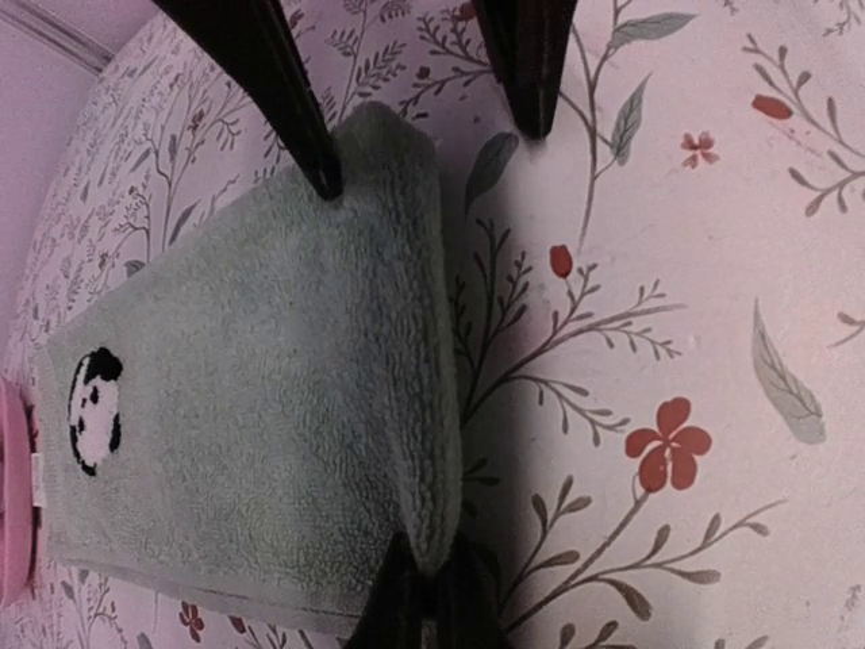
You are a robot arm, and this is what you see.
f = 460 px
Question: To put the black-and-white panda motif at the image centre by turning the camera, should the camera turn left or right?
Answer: left

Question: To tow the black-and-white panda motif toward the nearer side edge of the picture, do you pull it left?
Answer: yes

